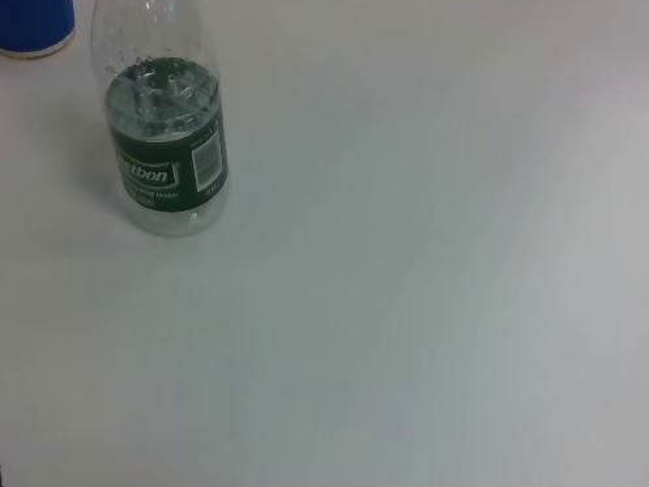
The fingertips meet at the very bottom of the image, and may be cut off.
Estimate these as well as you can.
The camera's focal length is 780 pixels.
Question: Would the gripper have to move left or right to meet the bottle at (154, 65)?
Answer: left

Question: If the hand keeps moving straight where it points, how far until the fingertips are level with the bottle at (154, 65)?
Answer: around 27.2 centimetres

